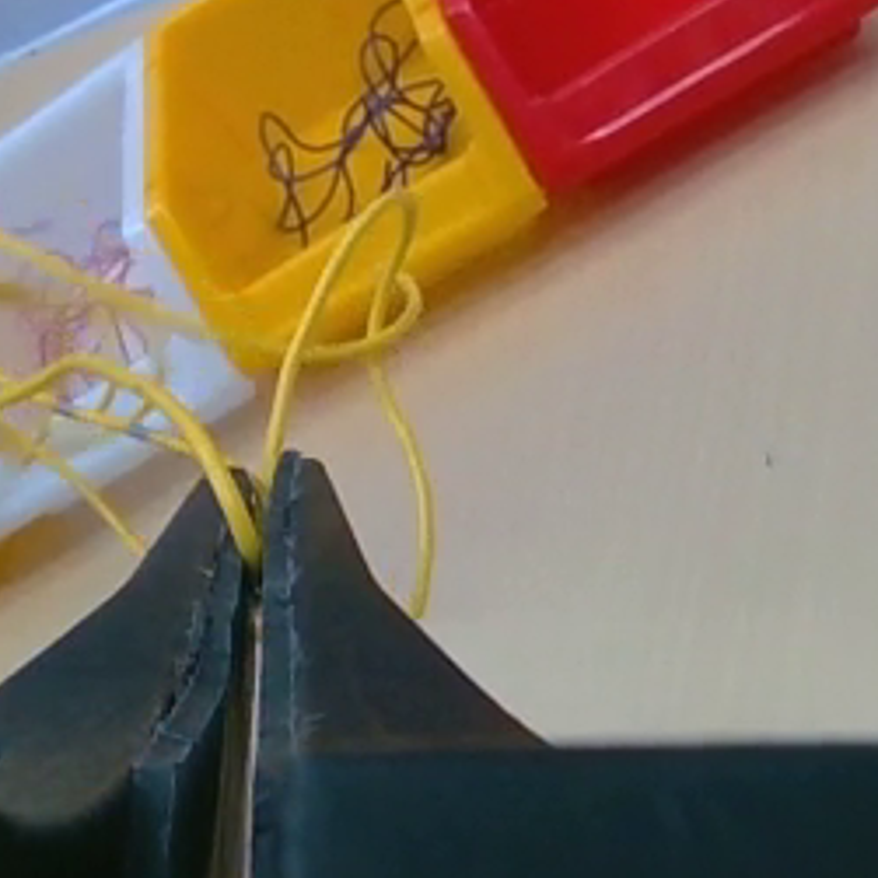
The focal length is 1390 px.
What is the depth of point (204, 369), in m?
0.475
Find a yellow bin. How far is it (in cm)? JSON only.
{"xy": [313, 120], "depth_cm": 60.0}
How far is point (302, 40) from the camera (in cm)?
57.8
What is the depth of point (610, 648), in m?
0.352
